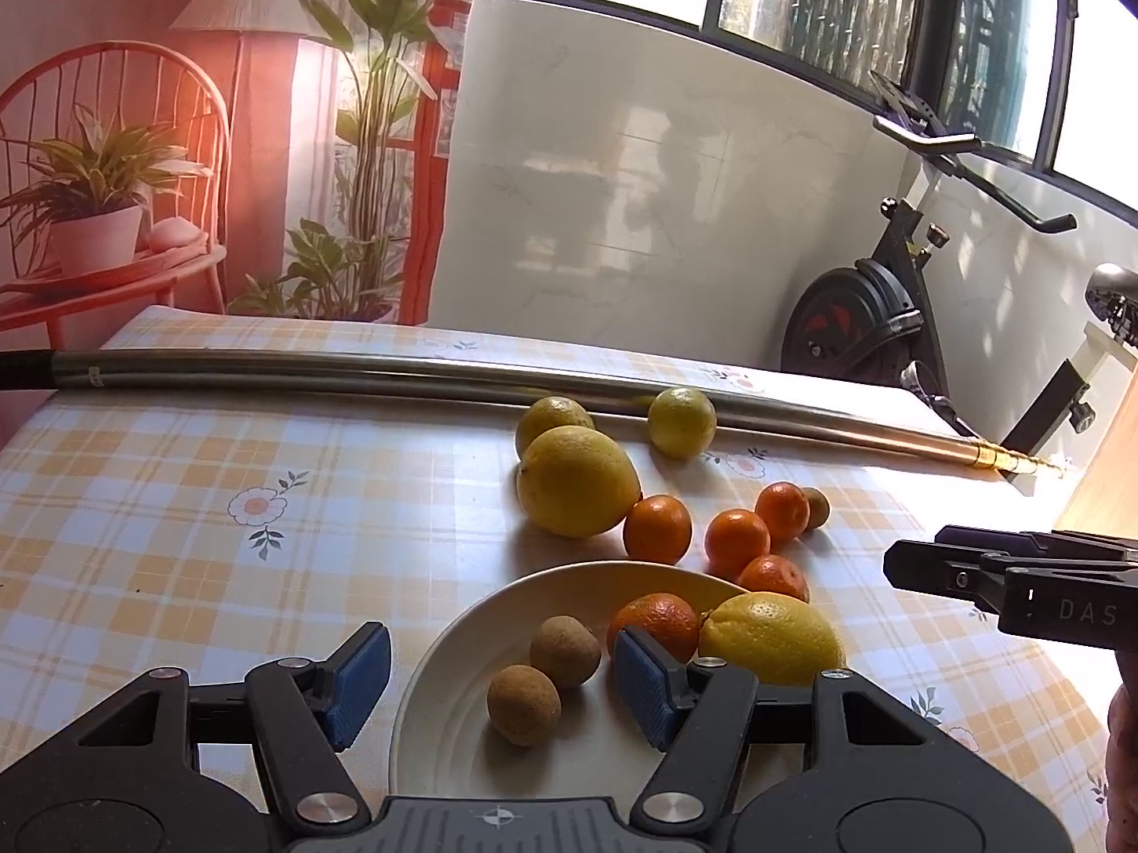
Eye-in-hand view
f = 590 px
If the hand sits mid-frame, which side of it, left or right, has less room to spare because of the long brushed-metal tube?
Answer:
left
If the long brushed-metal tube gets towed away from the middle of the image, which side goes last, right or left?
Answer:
right
